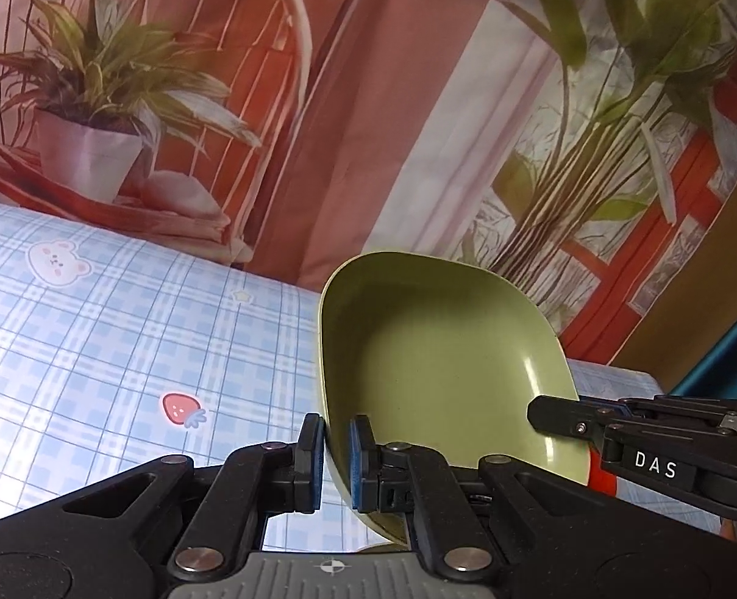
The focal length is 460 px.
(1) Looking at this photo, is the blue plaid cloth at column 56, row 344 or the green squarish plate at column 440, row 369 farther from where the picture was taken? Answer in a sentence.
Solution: Between the blue plaid cloth at column 56, row 344 and the green squarish plate at column 440, row 369, the more distant from the lens is the blue plaid cloth.
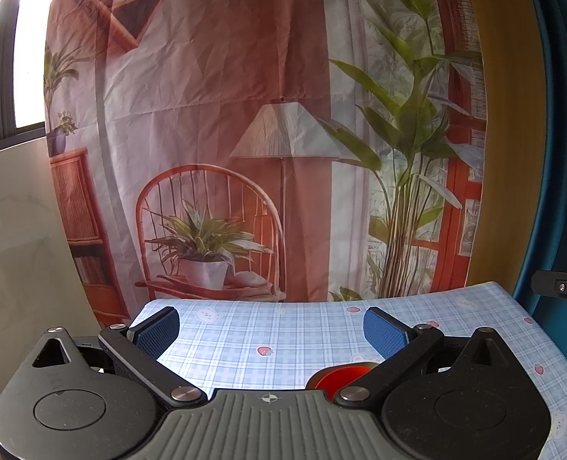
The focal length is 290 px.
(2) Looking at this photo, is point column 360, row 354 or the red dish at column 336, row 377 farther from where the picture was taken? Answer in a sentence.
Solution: Between point column 360, row 354 and the red dish at column 336, row 377, the more distant from the lens is point column 360, row 354.
